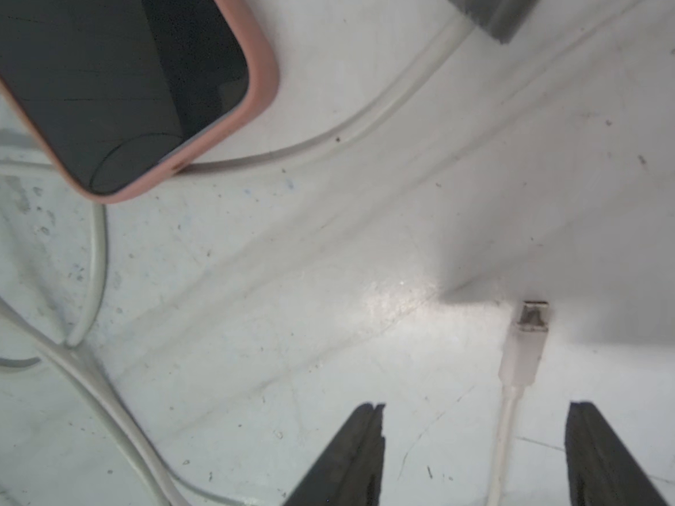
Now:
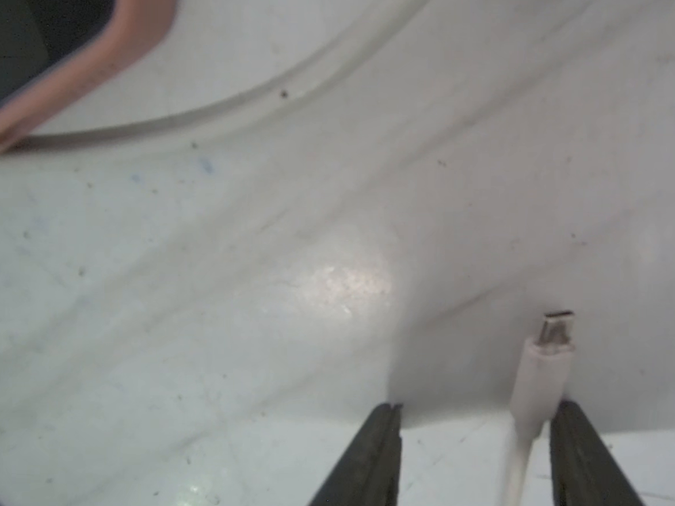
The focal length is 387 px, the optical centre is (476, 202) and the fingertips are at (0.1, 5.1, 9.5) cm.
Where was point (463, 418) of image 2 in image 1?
[459, 381]
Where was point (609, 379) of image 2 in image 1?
[573, 354]
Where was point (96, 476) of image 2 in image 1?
[202, 407]
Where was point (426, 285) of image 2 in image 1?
[429, 272]
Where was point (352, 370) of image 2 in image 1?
[379, 335]
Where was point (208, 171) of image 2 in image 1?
[290, 187]
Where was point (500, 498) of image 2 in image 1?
[492, 455]
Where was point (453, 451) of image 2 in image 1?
[452, 408]
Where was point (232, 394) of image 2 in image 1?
[296, 348]
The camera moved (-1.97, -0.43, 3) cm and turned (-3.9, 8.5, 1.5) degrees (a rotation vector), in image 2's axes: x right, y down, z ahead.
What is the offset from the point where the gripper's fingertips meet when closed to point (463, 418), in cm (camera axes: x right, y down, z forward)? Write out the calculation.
Same point in image 1: (459, 381)
Lens distortion: small
Without the rotation = (459, 381) rotated by (3.9, -8.5, -1.5) degrees = (406, 354)
Parallax in y = 354 − 418 = -64 px
Pixels from centre = 354 − 202 = 152 px
Depth = (focal length × move down − pixels from centre × move ahead) / parallax = (387 × (-0.43) − 152 × 3) / (-64) = (-166.41 − 456) / (-64) = -622.41 / (-64) = 9.7 cm
Right of the camera ≈ -0.3 cm
Down from the camera ≈ 5.1 cm
Offset = (right, down, depth) − fingertips = (-0.3, 5.1, 9.7) − (0.1, 5.1, 9.5) = (-0.4, 0.0, 0.2) cm
Between the fingers? yes
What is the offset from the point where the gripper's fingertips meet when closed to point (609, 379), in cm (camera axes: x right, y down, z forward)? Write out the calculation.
Same point in image 1: (573, 354)
Lens distortion: small
Without the rotation = (573, 354) rotated by (3.9, -8.5, -1.5) degrees = (516, 319)
Parallax in x = 516 − 609 = -93 px
Pixels from centre = 516 − 476 = 40 px
Depth = (focal length × move right − pixels from centre × move ahead) / parallax = (387 × (-1.97) − 40 × 3) / (-93) = (-762.39 − 120) / (-93) = -882.39 / (-93) = 9.5 cm
Right of the camera ≈ 3.3 cm
Down from the camera ≈ 4.0 cm
Offset = (right, down, depth) − fingertips = (3.3, 4.0, 9.5) − (0.1, 5.1, 9.5) = (3.2, -1.1, 0.0) cm
Between the fingers? maybe
